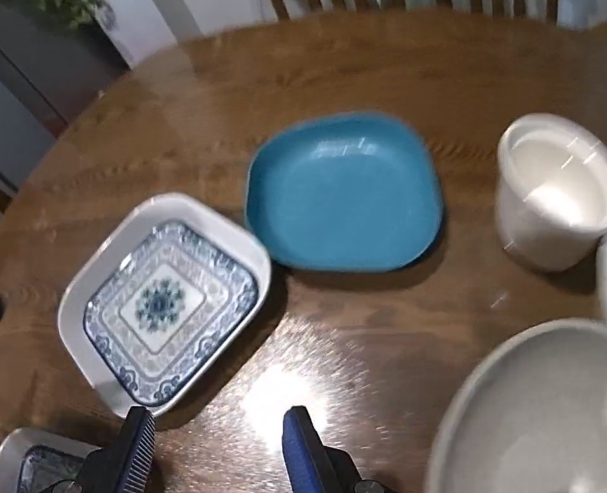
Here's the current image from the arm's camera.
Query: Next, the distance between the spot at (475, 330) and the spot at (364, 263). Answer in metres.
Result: About 0.075 metres apart.
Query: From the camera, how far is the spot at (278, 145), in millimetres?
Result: It's 280 millimetres away.
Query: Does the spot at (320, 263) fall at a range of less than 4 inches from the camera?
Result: no
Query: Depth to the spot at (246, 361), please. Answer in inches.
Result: It's about 8.7 inches away.
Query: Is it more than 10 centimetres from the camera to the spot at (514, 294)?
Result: yes
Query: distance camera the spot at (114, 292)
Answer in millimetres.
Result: That's 271 millimetres.
